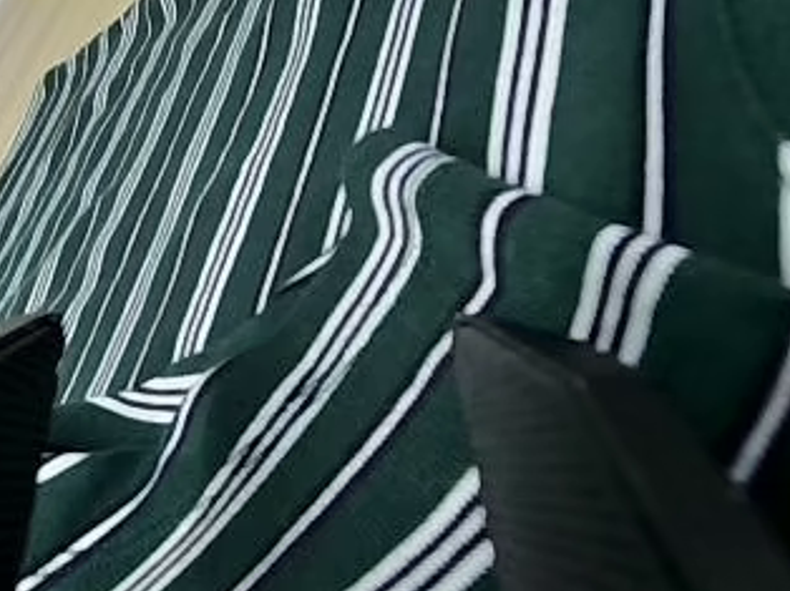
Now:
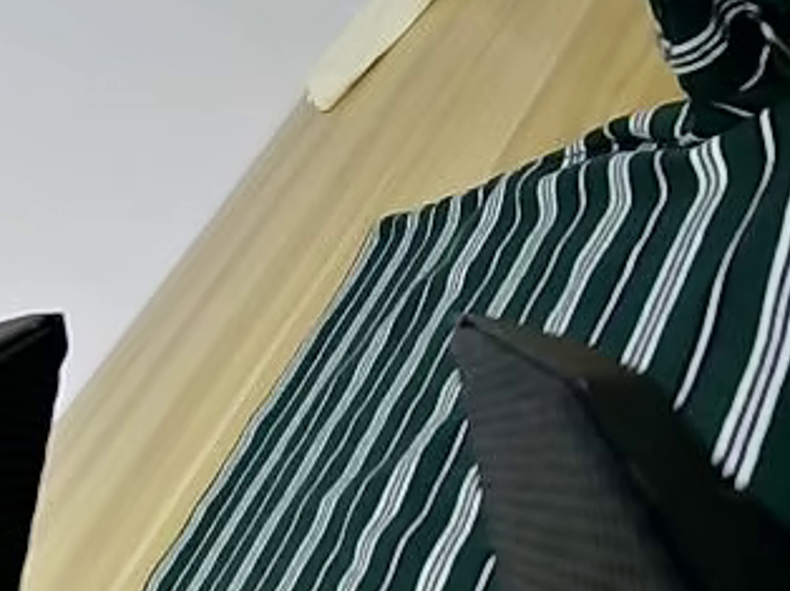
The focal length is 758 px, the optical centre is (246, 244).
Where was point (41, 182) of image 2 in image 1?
out of view
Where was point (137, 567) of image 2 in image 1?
out of view
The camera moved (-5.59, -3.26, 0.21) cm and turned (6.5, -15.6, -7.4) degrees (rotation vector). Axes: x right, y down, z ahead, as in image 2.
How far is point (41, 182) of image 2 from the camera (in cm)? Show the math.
Match in image 1: out of view, so can't triangulate
Depth by eye ≈ 72.5 cm
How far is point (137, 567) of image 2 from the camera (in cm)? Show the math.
Match in image 1: out of view, so can't triangulate
Depth by eye ≈ 40.4 cm
